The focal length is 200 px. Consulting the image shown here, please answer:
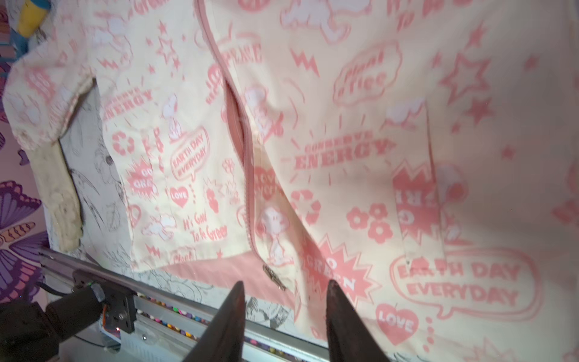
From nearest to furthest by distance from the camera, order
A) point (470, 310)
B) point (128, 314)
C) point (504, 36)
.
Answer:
point (504, 36)
point (470, 310)
point (128, 314)

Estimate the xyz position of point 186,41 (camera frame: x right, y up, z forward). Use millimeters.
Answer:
(-104, 135, 216)

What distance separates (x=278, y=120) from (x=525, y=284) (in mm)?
190

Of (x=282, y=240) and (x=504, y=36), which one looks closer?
(x=504, y=36)

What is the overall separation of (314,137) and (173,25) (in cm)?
19.6

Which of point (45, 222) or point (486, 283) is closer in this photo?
point (486, 283)

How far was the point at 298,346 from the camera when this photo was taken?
0.205 m

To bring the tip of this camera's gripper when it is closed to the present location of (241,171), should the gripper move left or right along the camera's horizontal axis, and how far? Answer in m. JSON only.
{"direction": "left", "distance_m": 0.044}

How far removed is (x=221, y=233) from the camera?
214mm

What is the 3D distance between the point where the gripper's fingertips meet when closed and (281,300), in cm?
11.9

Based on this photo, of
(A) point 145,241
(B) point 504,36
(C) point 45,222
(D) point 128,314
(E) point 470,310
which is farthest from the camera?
(C) point 45,222

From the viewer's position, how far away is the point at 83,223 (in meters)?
0.401

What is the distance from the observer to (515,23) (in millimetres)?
108

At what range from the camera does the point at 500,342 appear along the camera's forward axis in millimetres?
131

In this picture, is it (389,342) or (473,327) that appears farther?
(389,342)

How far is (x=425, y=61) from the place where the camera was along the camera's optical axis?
0.410 ft

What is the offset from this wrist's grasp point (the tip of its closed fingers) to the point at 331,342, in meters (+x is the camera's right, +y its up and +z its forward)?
(0.019, -0.013, -0.011)

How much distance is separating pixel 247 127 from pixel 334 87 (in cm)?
8.5

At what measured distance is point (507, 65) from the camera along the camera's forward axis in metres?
0.111

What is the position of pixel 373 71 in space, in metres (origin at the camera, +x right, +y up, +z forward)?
(0.060, 0.068, 0.139)

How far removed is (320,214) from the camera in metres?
0.164

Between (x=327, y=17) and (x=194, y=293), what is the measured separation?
0.313 m

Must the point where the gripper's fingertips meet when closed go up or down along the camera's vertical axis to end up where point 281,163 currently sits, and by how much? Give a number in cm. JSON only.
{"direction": "up", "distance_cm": 6.3}

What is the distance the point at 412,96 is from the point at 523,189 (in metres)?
0.078

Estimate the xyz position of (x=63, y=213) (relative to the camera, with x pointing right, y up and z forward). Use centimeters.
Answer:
(-44.9, -6.7, 41.1)

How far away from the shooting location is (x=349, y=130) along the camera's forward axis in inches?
5.90

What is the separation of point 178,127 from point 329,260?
0.212 meters
